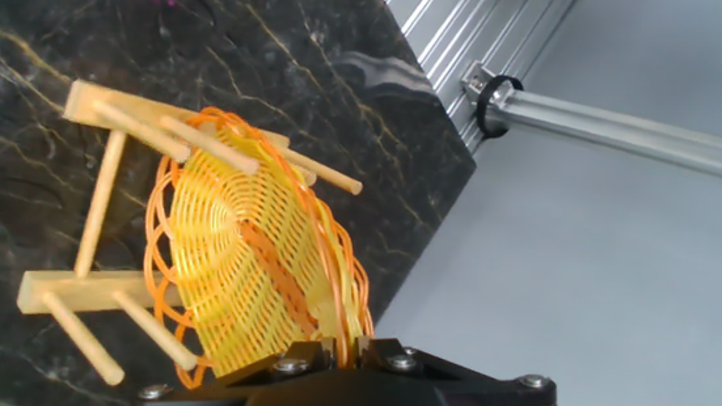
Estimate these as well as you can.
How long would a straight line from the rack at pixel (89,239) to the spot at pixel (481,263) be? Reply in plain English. The distance is about 558 millimetres.
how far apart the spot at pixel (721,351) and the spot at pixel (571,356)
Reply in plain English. Somewhere around 151 millimetres.
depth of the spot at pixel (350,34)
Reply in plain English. It's about 472 millimetres away.
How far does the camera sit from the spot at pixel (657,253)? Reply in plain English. Looks like 714 millimetres.
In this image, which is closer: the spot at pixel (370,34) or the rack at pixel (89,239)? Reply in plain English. I'd say the rack at pixel (89,239).
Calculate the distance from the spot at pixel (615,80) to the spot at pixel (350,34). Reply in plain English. My estimate is 556 millimetres.
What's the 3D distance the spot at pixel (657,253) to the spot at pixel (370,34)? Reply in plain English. Around 459 millimetres.
